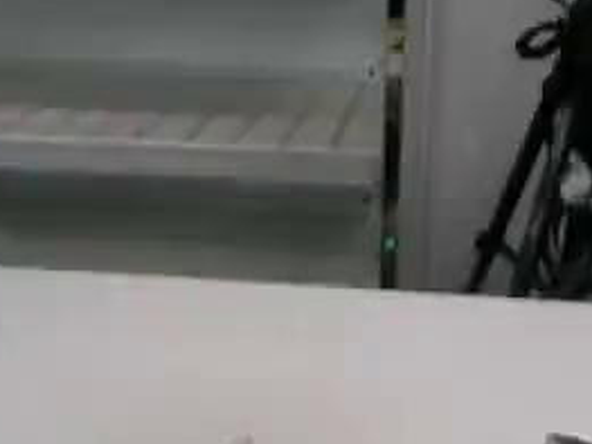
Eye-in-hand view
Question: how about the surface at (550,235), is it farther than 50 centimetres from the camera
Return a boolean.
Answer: true

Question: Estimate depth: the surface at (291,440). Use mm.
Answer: 285 millimetres

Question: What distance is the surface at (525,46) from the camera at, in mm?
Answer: 1031 millimetres

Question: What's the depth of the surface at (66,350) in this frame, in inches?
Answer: 13.9 inches

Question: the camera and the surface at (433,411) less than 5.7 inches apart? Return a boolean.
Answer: false

